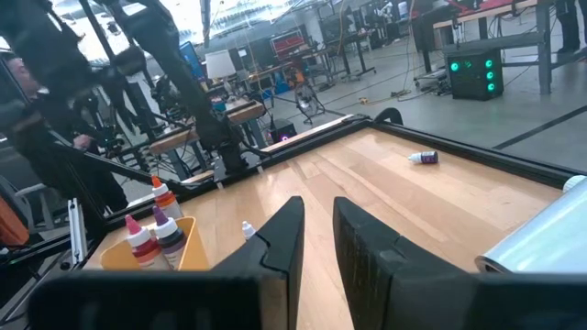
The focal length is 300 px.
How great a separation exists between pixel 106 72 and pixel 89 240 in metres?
0.467

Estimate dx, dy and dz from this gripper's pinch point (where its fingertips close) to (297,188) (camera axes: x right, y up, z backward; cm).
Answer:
(-0.1, -2.9, -48.7)

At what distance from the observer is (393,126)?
2.308ft

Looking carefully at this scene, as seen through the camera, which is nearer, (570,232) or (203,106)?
(570,232)

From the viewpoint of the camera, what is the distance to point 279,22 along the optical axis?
4.189m

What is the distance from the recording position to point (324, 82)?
452.9 cm

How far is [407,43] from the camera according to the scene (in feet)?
14.660

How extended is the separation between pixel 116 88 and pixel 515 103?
3.381m

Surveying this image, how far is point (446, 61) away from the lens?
3.376m

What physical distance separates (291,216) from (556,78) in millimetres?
4074

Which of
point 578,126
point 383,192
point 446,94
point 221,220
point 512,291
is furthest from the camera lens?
point 446,94

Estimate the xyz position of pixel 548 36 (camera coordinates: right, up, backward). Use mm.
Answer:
(2272, 1139, -2614)

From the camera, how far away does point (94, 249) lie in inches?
26.09

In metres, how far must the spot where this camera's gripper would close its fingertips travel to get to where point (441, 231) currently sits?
0.298

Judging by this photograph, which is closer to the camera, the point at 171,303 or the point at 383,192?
the point at 171,303

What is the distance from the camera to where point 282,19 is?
4.188 m

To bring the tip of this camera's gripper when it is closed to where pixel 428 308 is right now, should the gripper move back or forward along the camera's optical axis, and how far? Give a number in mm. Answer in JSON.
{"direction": "back", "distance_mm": 64}

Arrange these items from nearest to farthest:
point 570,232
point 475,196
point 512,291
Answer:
point 512,291 < point 570,232 < point 475,196

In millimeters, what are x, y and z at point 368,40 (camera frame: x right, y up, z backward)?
(1149, 1887, -4512)

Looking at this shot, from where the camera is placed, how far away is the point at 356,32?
14.590 feet

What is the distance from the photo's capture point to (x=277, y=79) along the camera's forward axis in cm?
431.7

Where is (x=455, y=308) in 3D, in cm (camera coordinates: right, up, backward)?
(2.1, -1.9, -3.9)

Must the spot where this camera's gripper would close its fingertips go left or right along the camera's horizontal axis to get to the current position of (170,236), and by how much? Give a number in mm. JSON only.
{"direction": "left", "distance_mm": 163}

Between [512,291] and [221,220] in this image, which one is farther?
[221,220]

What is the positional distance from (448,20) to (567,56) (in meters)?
1.251

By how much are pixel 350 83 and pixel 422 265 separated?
192.59 inches

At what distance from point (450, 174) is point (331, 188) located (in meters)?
0.197
